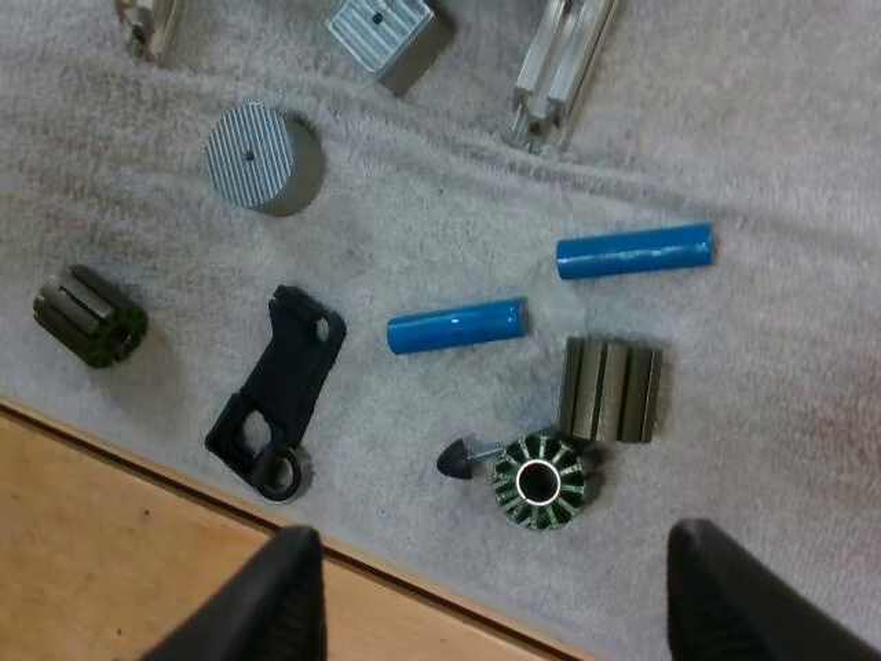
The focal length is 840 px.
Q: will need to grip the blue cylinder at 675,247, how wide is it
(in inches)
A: 0.6
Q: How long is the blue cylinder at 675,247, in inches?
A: 2.5
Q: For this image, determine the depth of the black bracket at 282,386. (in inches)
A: 16.3
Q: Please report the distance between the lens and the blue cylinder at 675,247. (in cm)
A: 34.7
